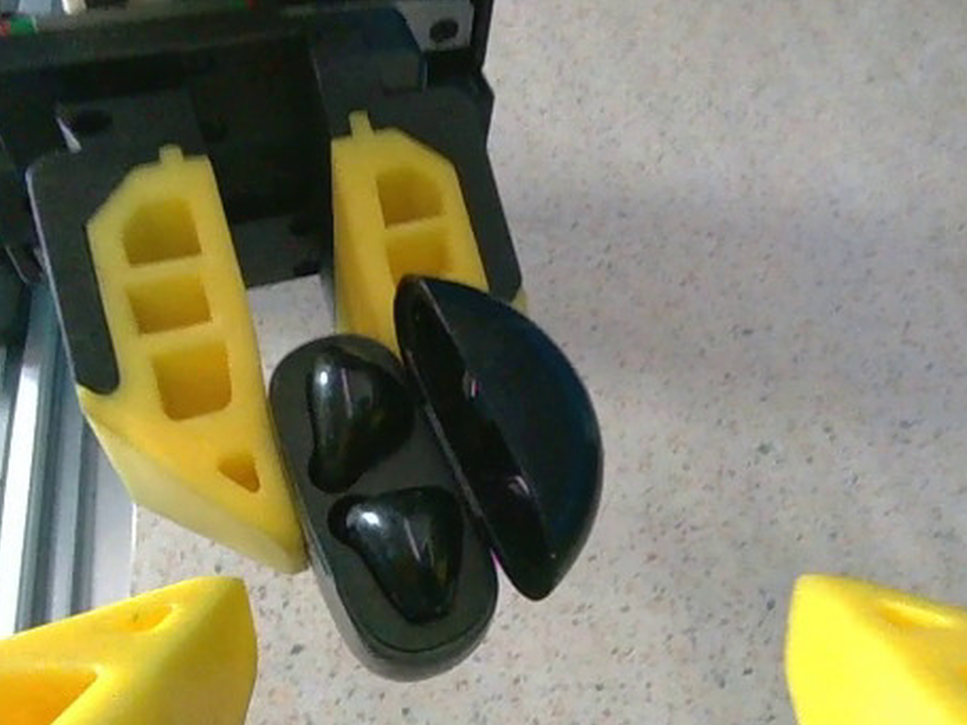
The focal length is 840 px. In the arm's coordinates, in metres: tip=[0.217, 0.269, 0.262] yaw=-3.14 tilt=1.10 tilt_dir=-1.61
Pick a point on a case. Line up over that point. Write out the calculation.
Case: at (381, 626)
Going straight down, the gripper lands at: (508, 652)
Gap right in the image: about -0.016 m
Gap up in the image: about 0.002 m
Image right, in the arm's axes = (cos(yaw), sin(yaw)) = (cos(-3.14), sin(-3.14)) = (-1.000, -0.002)
Image up, in the arm's axes = (-sin(yaw), cos(yaw)) = (0.002, -1.000)
Move = gap right * image right + gap up * image up = -0.016 * (-1.000, -0.002) + 0.002 * (0.002, -1.000) = (0.016, -0.002) m
Target = tip + move = (0.217, 0.269) + (0.016, -0.002) = (0.233, 0.267) m
Distance to move = sqrt(0.016^2 + (-0.002)^2) = 0.016 m
Lined up already (within 0.02 m)? 0.016 < 0.02, so yes
